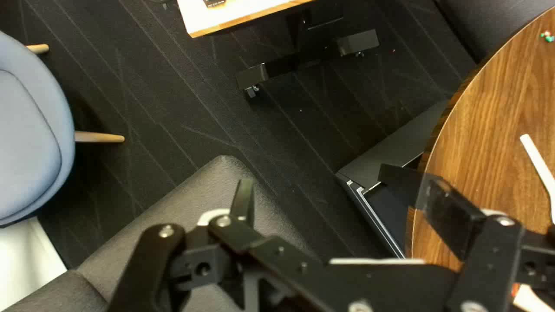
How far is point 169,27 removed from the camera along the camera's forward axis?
52.71 inches

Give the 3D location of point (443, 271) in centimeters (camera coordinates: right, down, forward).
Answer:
(4.8, 3.4, 9.4)

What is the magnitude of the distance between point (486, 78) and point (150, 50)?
4.198ft

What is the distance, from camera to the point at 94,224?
1.397 metres

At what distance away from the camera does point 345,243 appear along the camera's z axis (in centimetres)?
139.6

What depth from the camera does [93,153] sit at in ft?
4.518

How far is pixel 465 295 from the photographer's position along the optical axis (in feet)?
0.240

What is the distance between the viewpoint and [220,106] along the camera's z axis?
135.7 cm

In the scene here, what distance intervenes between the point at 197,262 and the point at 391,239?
0.998 metres

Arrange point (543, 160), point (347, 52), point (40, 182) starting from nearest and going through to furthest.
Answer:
point (543, 160), point (40, 182), point (347, 52)

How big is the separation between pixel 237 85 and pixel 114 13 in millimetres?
594

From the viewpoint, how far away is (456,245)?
0.132 meters

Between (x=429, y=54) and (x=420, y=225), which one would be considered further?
(x=429, y=54)

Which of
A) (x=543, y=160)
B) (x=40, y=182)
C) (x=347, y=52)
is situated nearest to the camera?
(x=543, y=160)

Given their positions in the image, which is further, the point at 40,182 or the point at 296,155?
the point at 296,155

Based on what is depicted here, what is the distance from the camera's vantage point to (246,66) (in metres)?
1.348

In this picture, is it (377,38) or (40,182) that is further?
(377,38)

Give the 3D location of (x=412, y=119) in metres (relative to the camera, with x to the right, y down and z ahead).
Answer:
(0.566, -0.163, 1.358)

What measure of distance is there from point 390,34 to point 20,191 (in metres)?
1.468

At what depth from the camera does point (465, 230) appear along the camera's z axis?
127mm

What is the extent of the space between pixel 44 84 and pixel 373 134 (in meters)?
1.185

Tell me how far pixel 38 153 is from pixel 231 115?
2.229 ft

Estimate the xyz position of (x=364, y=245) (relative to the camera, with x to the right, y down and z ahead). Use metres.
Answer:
(0.372, 0.387, 1.398)
